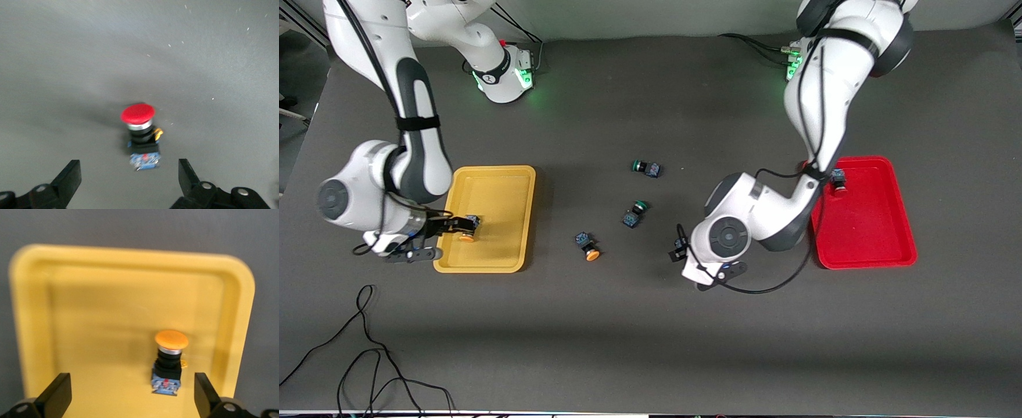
Does pixel (94, 255) or pixel (145, 399) sit farther from the camera?
pixel (145, 399)

Measure the straight-line distance from pixel (249, 381) to the yellow button at (169, 360). (in inches) A rough figure will do. Number only.
5

How far off is pixel (94, 255) from pixel (15, 229) (inches)? A rough figure will do. Number only.
4

Compute the norm of the vector from pixel (173, 294) to pixel (145, 399). (in inches) A rough figure will do. Number only.
6

